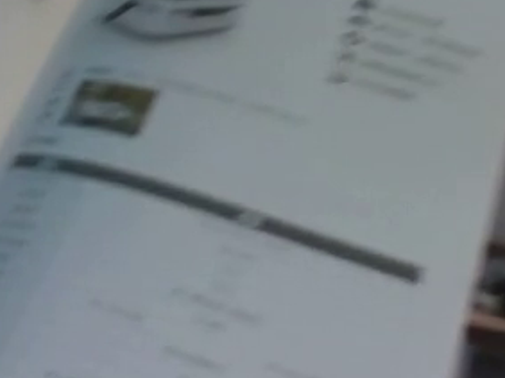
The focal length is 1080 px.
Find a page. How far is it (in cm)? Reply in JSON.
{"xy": [217, 255], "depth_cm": 41.5}
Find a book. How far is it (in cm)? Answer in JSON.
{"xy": [106, 171], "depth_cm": 44.1}
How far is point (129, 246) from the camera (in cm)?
42.1
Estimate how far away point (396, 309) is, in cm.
39.9
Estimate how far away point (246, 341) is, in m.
0.396
